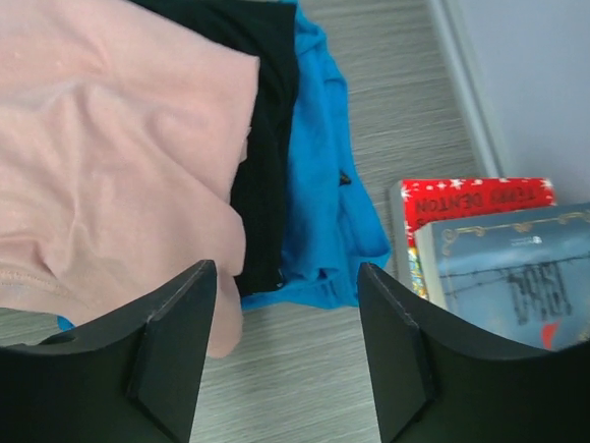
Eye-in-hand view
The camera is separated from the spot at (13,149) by 21.0 centimeters.
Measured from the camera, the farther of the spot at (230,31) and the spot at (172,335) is the spot at (230,31).
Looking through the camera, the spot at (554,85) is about 32.0 centimeters away.
